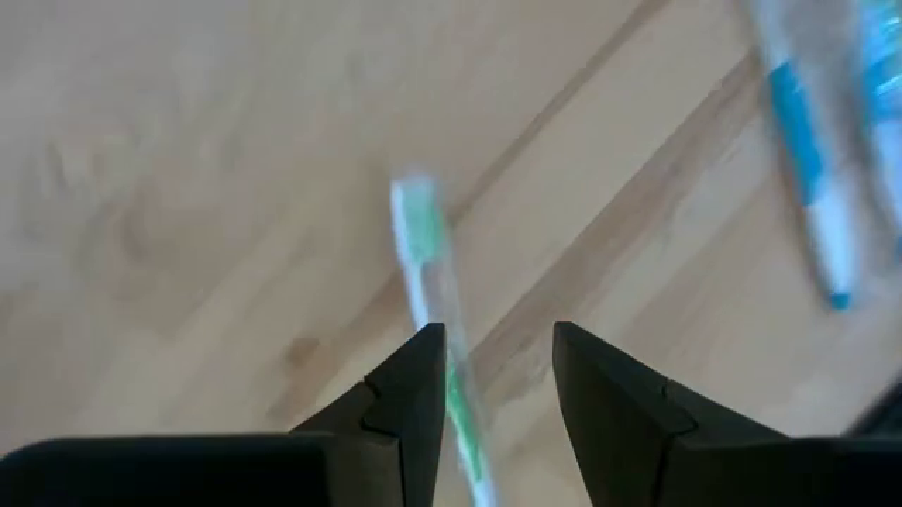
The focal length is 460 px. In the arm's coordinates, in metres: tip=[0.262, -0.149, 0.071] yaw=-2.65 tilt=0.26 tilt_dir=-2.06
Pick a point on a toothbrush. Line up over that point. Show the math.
Toothbrush: pixel (417, 220)
Going straight down, the gripper lands at: (439, 266)
Error right in the image ≈ -0.008 m
Error up in the image ≈ 0.019 m
Image right, in the arm's axes = (cos(yaw), sin(yaw)) = (cos(-2.65), sin(-2.65)) = (-0.882, -0.472)
Image up, in the arm's axes = (-sin(yaw), cos(yaw)) = (0.472, -0.882)
Move = error right * image right + error up * image up = -0.008 * (-0.882, -0.472) + 0.019 * (0.472, -0.882) = (0.016, -0.013) m
New position = tip + move = (0.262, -0.149) + (0.016, -0.013) = (0.278, -0.162) m
Length of the move = sqrt(0.016^2 + (-0.013)^2) = 0.021 m
Lined up already (within 0.02 m)? 0.021 >= 0.02, so no
